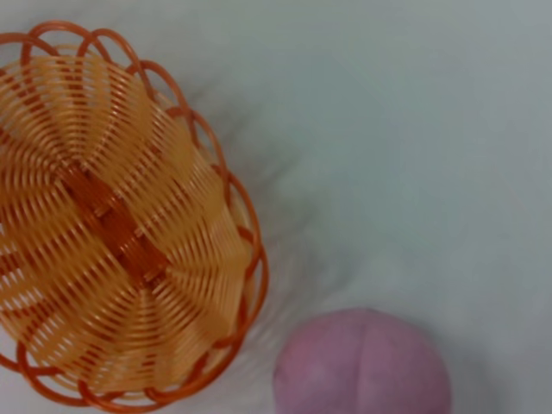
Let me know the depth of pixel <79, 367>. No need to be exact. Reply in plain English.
Pixel <79, 367> has a depth from the camera of 208 millimeters.
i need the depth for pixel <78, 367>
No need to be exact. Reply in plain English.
Measured from the camera, pixel <78, 367> is 208 millimeters away.
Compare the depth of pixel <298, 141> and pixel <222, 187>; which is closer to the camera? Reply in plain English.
Between pixel <298, 141> and pixel <222, 187>, the one more in the foreground is pixel <222, 187>.
